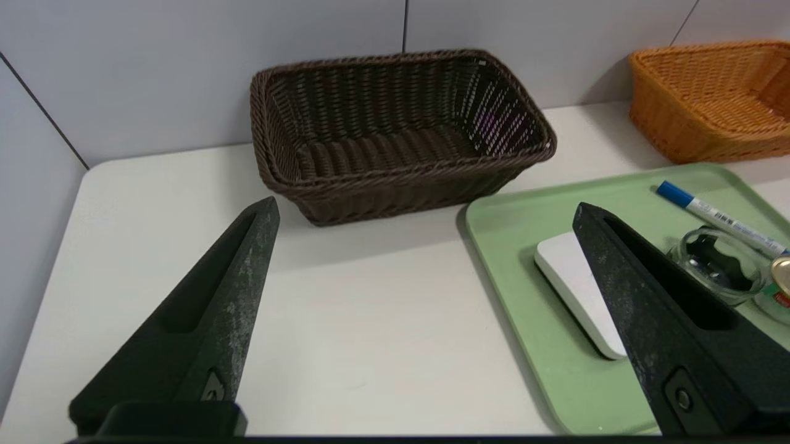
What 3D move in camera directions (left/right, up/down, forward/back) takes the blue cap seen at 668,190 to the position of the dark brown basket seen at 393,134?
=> left by 13.3 inches, then up by 3.1 inches, then forward by 1.8 inches
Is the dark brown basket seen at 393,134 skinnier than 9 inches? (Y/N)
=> Y
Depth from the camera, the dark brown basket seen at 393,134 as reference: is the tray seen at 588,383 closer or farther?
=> closer
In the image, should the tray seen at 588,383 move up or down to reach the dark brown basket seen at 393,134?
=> up
